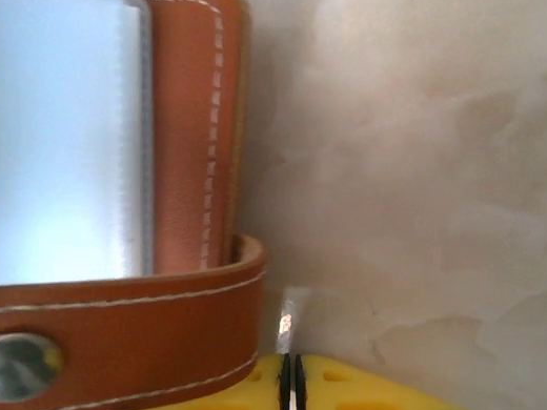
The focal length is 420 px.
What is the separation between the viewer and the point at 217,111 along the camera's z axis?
0.06 m

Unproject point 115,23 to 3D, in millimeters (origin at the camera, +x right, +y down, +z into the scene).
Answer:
(-23, -27, 63)

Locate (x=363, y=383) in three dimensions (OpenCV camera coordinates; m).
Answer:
(0.016, 0.032, 0.073)

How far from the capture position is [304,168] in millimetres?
83

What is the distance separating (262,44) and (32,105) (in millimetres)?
42

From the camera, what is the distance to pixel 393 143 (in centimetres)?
7.5

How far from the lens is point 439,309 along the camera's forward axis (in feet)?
0.25

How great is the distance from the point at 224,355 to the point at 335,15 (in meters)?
0.06

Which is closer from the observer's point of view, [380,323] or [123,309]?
[123,309]

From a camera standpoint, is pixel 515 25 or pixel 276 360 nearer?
pixel 515 25

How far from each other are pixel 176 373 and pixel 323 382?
0.03 meters

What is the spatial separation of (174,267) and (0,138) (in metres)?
0.04

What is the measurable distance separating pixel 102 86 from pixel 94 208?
0.02 metres

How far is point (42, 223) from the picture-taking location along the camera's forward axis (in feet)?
0.23

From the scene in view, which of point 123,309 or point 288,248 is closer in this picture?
point 123,309

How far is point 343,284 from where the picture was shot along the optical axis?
0.275 ft

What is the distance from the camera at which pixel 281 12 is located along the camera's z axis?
79mm

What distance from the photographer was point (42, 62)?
65 mm

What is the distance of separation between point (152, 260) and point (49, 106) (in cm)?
2.9

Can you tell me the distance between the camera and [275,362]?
8.3 centimetres

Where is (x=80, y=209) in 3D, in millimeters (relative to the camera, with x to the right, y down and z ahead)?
(-31, 1, 68)
